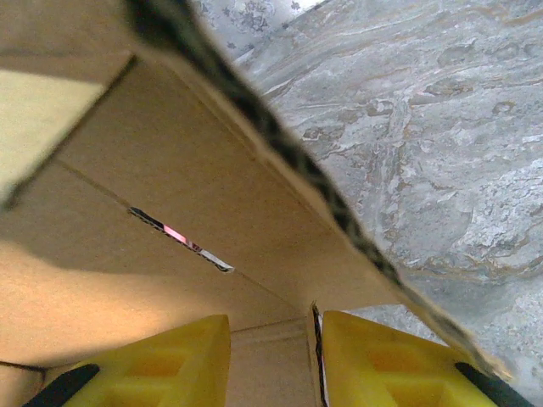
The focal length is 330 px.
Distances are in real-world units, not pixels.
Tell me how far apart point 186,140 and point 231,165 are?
0.037 ft

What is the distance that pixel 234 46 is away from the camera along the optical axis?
51.9 cm

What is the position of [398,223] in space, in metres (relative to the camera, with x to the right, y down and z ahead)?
(0.105, 0.016, 0.276)

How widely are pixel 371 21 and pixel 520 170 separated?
0.820ft

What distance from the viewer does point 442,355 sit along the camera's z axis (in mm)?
66

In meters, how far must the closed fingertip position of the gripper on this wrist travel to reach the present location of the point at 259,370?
0.062

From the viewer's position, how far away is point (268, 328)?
0.481ft

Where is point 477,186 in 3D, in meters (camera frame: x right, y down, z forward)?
(0.158, -0.014, 0.254)

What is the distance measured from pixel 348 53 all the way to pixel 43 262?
37.9 centimetres

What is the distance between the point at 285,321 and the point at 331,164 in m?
0.222

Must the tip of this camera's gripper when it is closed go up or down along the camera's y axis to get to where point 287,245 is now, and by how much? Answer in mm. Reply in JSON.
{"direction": "up", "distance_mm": 23}

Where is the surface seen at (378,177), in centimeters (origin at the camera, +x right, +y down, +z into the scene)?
(9.7, -2.4, 30.3)

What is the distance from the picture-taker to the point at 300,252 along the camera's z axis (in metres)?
0.101

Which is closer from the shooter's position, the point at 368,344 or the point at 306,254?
the point at 368,344

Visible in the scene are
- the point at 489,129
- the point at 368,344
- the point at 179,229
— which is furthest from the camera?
the point at 489,129

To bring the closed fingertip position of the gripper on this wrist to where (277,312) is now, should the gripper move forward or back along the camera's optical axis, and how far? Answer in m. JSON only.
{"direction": "forward", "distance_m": 0.044}

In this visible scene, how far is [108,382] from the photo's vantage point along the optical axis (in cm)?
5.9

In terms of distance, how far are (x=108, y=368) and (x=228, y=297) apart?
6.5cm

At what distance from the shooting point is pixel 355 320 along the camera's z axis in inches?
3.31

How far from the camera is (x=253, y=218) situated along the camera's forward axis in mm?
88

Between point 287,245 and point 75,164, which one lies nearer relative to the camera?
point 75,164

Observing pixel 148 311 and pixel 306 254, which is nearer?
pixel 306 254

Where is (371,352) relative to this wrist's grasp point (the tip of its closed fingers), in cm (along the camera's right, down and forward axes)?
(2.0, -0.4, -2.3)

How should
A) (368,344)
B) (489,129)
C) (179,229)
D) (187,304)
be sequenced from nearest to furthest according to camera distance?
(368,344), (179,229), (187,304), (489,129)

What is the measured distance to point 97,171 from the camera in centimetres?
7.6

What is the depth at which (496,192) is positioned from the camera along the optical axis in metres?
0.244

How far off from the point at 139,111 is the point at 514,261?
0.831 ft
